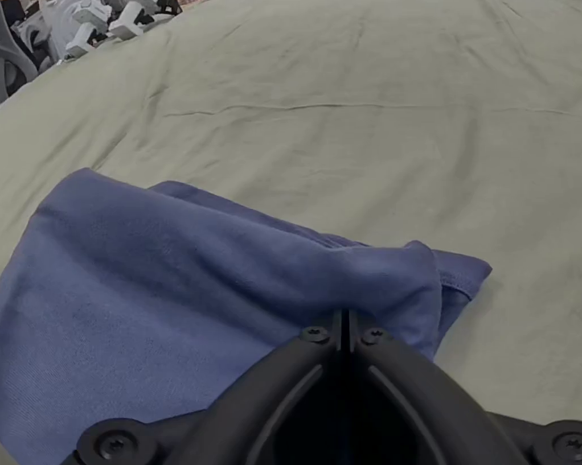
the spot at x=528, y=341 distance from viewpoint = 10.5 cm
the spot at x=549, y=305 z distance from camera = 11.0 cm
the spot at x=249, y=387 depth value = 7.3 cm
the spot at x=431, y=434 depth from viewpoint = 5.5 cm
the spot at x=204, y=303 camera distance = 13.8 cm
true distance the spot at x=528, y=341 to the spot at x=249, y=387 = 11.0 cm
